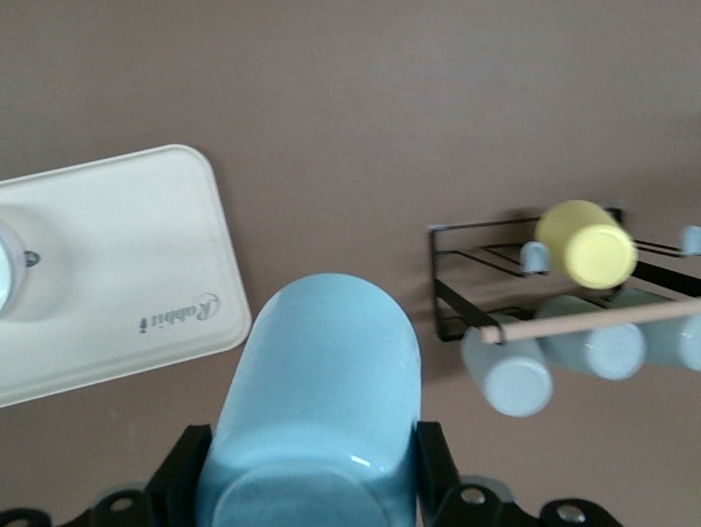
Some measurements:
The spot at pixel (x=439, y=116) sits 54.8 centimeters from the camera.
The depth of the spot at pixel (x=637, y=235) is 61.5 centimeters.
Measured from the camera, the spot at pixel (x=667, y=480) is 69.5 centimeters away.
